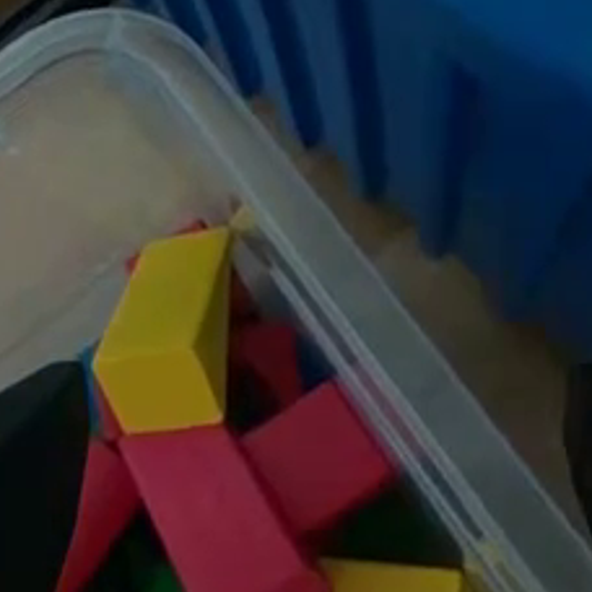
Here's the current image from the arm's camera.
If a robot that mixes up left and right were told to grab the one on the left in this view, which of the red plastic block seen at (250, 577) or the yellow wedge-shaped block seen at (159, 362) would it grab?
The red plastic block.

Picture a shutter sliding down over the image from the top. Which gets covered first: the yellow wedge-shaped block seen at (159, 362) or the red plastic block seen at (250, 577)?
The yellow wedge-shaped block.

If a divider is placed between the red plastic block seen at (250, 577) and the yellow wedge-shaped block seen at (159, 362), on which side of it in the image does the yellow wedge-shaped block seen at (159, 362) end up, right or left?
Left.

